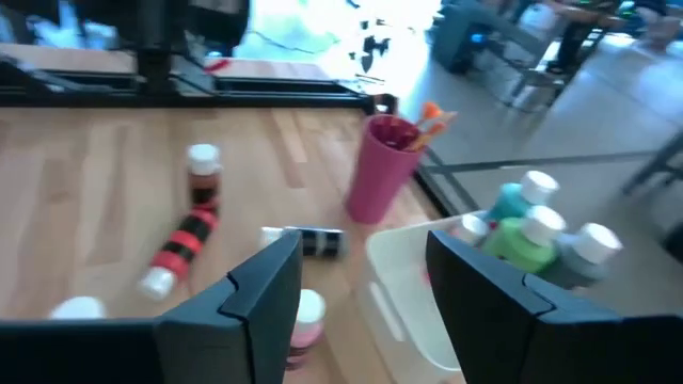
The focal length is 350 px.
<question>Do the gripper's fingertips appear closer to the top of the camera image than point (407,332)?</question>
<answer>Yes</answer>
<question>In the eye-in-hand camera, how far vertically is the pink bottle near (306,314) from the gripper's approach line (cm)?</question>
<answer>Down: 11.6 cm</answer>
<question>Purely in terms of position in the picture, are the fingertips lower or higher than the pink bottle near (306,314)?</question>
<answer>Higher</answer>
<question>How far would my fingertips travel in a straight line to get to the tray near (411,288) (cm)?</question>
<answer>Approx. 31.9 cm</answer>
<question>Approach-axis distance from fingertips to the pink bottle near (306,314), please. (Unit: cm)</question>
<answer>Approx. 10.6 cm</answer>
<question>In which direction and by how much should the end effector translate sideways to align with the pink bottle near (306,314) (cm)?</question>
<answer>Left: 3.4 cm</answer>
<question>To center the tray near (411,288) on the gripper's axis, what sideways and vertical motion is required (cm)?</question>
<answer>Right: 7.3 cm; down: 19.5 cm</answer>
